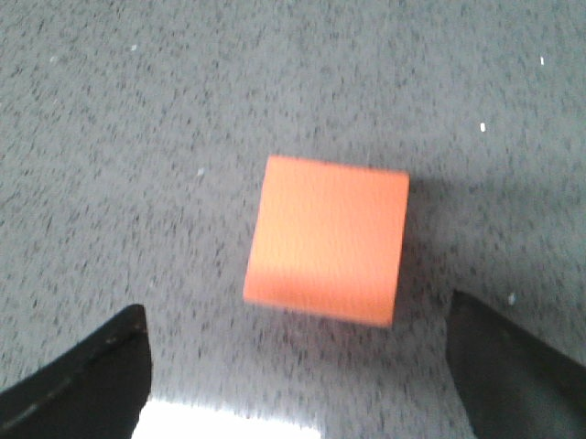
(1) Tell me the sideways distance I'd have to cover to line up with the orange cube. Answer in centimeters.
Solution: 1.2 cm to the right
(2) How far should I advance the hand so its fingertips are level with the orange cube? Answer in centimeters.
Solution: 7.0 cm
